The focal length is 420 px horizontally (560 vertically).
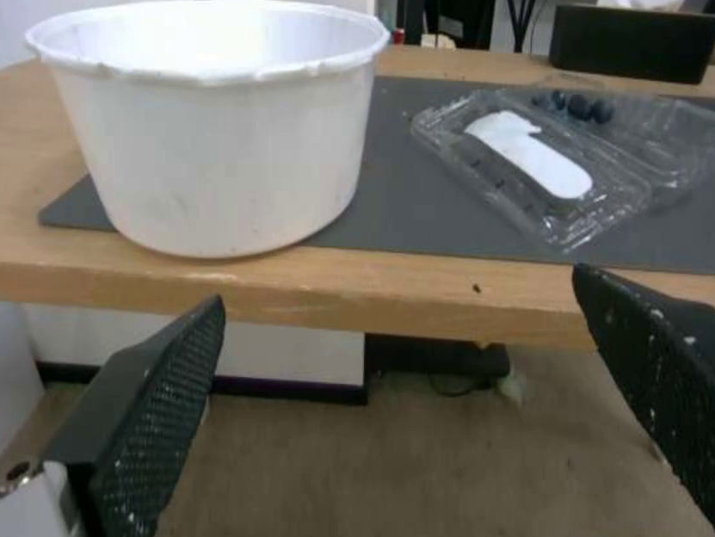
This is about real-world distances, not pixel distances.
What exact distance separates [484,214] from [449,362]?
994 mm

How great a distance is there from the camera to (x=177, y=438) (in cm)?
8.9

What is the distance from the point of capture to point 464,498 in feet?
3.314

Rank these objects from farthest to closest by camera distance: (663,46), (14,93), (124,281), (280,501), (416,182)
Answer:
(280,501) → (663,46) → (14,93) → (416,182) → (124,281)

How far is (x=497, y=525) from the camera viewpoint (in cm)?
96.8

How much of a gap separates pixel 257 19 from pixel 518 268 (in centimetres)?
28.1

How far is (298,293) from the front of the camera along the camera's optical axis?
240mm

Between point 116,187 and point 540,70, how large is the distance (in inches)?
26.82

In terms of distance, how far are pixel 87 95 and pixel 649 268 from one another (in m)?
0.336

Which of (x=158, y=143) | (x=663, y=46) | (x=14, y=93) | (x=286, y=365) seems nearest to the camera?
(x=158, y=143)

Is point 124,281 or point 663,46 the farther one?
point 663,46

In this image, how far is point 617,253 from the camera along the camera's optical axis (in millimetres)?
278

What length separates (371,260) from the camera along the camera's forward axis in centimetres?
26.3

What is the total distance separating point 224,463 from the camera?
1.056m

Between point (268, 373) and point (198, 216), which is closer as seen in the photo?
point (198, 216)

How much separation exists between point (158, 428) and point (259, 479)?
3.383ft

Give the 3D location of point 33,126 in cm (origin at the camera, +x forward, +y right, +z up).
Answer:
(40.9, -32.0, 10.5)

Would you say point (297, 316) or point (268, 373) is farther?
point (268, 373)

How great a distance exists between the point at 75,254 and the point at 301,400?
98.4 centimetres

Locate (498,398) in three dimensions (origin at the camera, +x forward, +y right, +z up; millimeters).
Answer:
(1225, 416, -285)

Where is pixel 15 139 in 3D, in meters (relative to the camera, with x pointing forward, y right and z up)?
(0.382, -0.316, 0.089)

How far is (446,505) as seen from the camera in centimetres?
99.5

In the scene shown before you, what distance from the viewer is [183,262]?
0.252 metres
